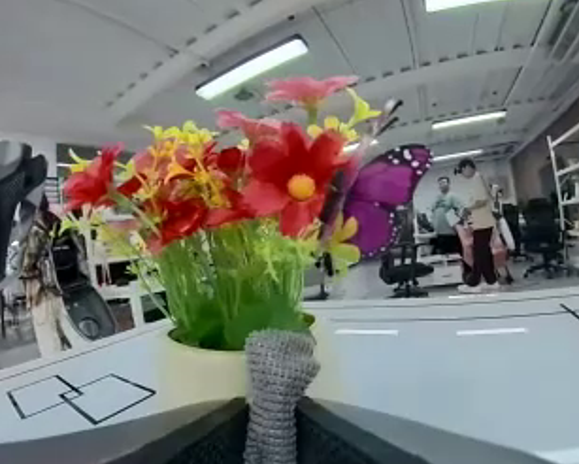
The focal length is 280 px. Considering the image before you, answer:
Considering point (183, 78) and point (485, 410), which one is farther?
point (183, 78)

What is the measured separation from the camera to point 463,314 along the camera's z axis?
0.36m

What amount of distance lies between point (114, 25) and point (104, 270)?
2.29 m

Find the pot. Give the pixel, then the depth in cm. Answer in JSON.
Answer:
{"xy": [197, 364], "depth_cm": 12.4}

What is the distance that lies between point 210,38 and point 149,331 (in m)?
2.75

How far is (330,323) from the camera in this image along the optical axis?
0.41 m

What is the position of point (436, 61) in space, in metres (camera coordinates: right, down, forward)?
(1.887, -2.207, 3.203)

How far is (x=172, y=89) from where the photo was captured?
3.11 m

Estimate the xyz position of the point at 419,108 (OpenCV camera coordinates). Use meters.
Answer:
(2.274, -2.180, 4.624)

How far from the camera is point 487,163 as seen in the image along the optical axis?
491.1 cm

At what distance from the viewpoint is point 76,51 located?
203.9 centimetres

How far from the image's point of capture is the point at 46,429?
0.16 metres

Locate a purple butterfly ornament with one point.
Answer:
[391, 195]

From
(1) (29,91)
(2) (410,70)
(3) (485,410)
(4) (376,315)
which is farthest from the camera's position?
(2) (410,70)

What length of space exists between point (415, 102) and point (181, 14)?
149.80 inches

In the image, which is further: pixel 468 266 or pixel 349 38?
pixel 468 266

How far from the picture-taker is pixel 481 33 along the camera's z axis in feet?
8.41

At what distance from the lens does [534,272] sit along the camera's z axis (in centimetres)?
363.4

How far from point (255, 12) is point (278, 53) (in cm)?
40.4
